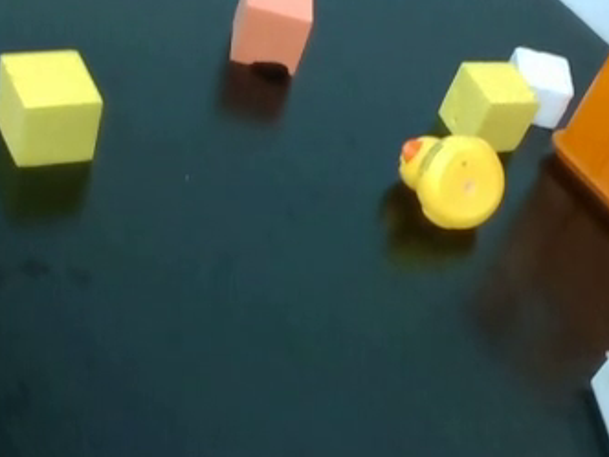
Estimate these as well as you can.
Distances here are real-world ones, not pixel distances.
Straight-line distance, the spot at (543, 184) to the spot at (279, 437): 248 mm.
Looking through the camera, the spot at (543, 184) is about 615 mm away.
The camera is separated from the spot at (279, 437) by 444 mm.
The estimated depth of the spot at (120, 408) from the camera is 430 mm.
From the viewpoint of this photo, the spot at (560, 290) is 559 mm away.
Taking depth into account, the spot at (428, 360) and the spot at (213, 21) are 236 mm apart.
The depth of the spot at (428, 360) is 498 mm.
